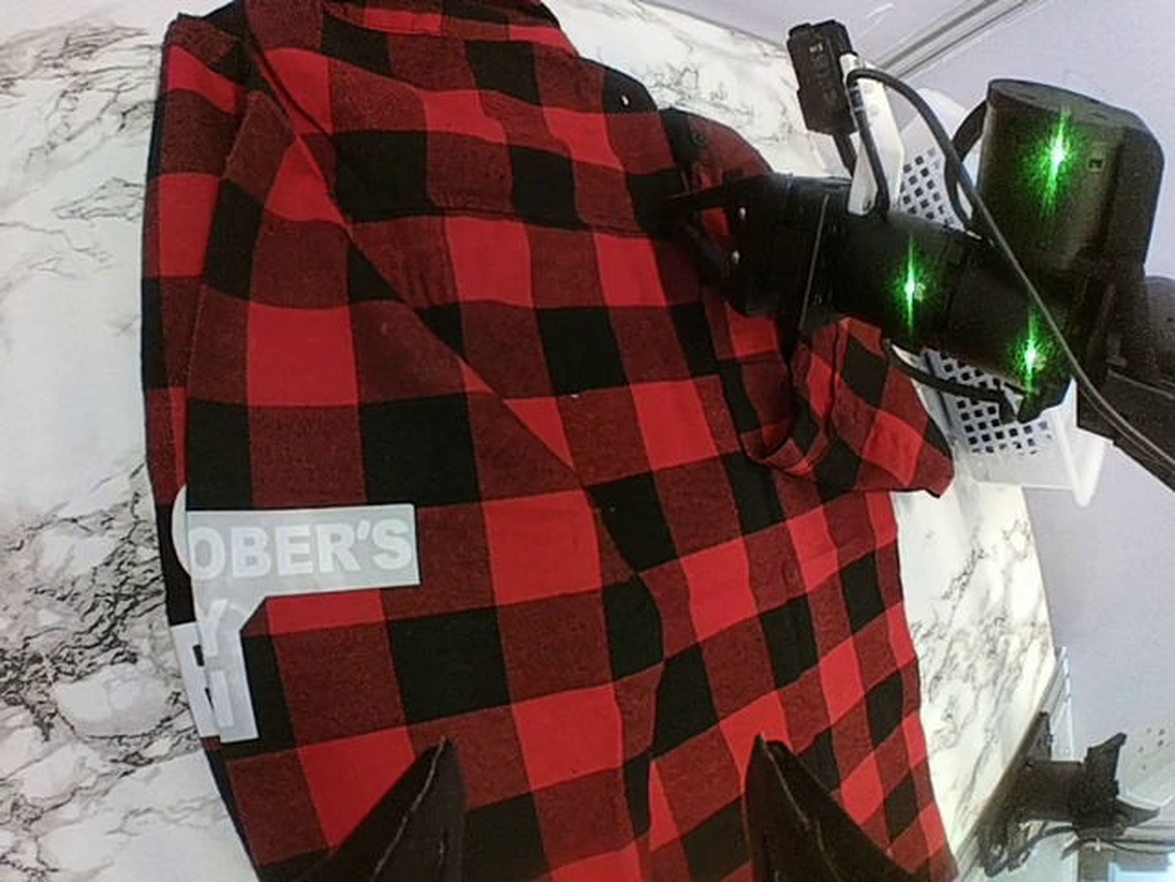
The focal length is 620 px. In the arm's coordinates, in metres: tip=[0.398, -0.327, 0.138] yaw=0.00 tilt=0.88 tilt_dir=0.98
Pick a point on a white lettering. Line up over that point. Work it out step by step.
White lettering: pixel (296, 561)
Going straight down, the gripper lands at: (406, 695)
Gap right in the image: about -0.038 m
Gap up in the image: about 0.042 m
Image right, in the arm's axes = (cos(yaw), sin(yaw)) = (cos(0.00), sin(0.00)) = (1.000, 0.000)
Image up, in the arm's axes = (-sin(yaw), cos(yaw)) = (0.000, 1.000)
Move = gap right * image right + gap up * image up = -0.038 * (1.000, 0.000) + 0.042 * (0.000, 1.000) = (-0.038, 0.042) m
New position = tip + move = (0.398, -0.327) + (-0.038, 0.042) = (0.360, -0.285) m
Distance to move = sqrt((-0.038)^2 + 0.042^2) = 0.057 m
Lined up already (within 0.02 m)? 0.057 >= 0.02, so no
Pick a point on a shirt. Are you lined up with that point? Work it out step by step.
Shirt: pixel (426, 307)
Going straight down, the gripper lands at: (406, 695)
Gap right in the image: about 0.000 m
Gap up in the image: about 0.140 m
Image right, in the arm's axes = (cos(yaw), sin(yaw)) = (cos(0.00), sin(0.00)) = (1.000, 0.000)
Image up, in the arm's axes = (-sin(yaw), cos(yaw)) = (0.000, 1.000)
Move = gap right * image right + gap up * image up = 0.000 * (1.000, 0.000) + 0.140 * (0.000, 1.000) = (0.000, 0.140) m
New position = tip + move = (0.398, -0.327) + (0.000, 0.140) = (0.398, -0.187) m
Distance to move = sqrt(0.000^2 + 0.140^2) = 0.140 m
Lined up (within 0.02 m)? 0.140 >= 0.02, so no
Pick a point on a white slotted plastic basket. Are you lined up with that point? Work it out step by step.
White slotted plastic basket: pixel (1054, 454)
Going straight down, the gripper lands at: (406, 695)
Gap right in the image: about 0.424 m
Gap up in the image: about 0.119 m
Image right, in the arm's axes = (cos(yaw), sin(yaw)) = (cos(0.00), sin(0.00)) = (1.000, 0.000)
Image up, in the arm's axes = (-sin(yaw), cos(yaw)) = (0.000, 1.000)
Move = gap right * image right + gap up * image up = 0.424 * (1.000, 0.000) + 0.119 * (0.000, 1.000) = (0.424, 0.119) m
New position = tip + move = (0.398, -0.327) + (0.424, 0.119) = (0.822, -0.208) m
Distance to move = sqrt(0.424^2 + 0.119^2) = 0.440 m
Lined up (within 0.02 m)? 0.440 >= 0.02, so no
